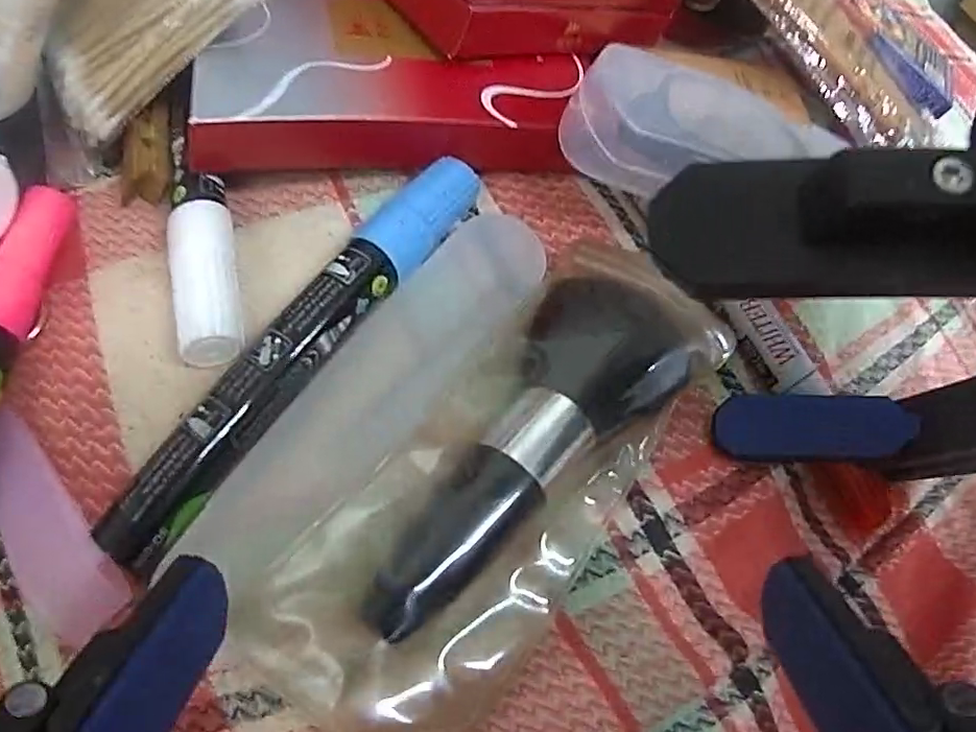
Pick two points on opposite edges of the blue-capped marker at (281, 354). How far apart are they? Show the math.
Actual size ≈ 1.5 cm
Edge pixels: (261, 336), (310, 380)
Size in pixels = √((310 − 261)² + (380 − 336)²) = 66 px
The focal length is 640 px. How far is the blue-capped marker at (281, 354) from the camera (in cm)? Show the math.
Depth = focal length × actual size / size in pixels = 640 × 1.5 / 66 = 14.5 cm
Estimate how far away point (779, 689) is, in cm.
14.1
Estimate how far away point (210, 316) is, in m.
0.14
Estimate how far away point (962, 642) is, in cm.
15.8
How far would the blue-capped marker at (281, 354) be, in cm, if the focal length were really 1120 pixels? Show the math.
Depth = focal length × actual size / size in pixels = 1120 × 1.5 / 66 = 25.5 cm
